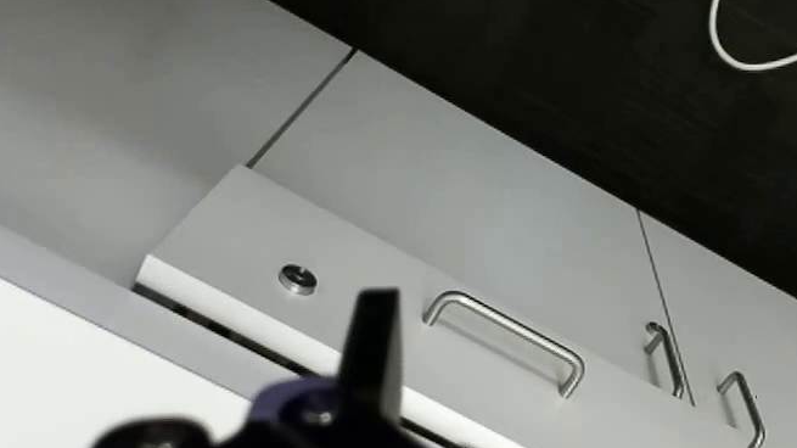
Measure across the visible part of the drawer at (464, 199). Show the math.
Actual size: about 43.7 cm
Opposite edges: (306, 110), (663, 311)
Size in pixels = sqrt((663 - 306)^2 + (311 - 110)^2) = 410 px
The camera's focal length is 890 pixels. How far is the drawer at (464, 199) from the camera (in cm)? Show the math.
Depth = focal length * actual size / size in pixels = 890 * 43.7 / 410 = 94.9 cm
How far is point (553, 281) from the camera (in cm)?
86.9
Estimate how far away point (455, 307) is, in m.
0.62
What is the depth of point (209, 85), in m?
0.84
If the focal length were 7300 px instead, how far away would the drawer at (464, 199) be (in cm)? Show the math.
Depth = focal length * actual size / size in pixels = 7300 * 43.7 / 410 = 778.1 cm
